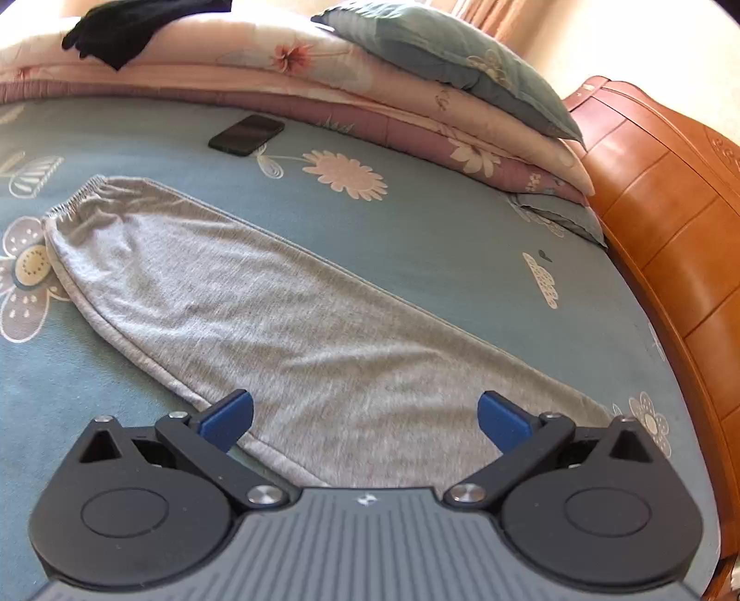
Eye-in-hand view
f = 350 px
### Is pixel (475, 81) less than 1 m away from where the picture was taken?
Yes.

### Looking at this photo, what's the depth of pixel (486, 288)?
0.473 m.

### So how far away from us is pixel (572, 359) in this picture?
0.454 m.

### Relative to the camera, is pixel (101, 377) nearer than pixel (345, 324)?
Yes.

### Checking: how far is pixel (342, 134) from pixel (101, 377)?
0.626 m.

### Give me the depth of pixel (240, 457).
0.219 m.

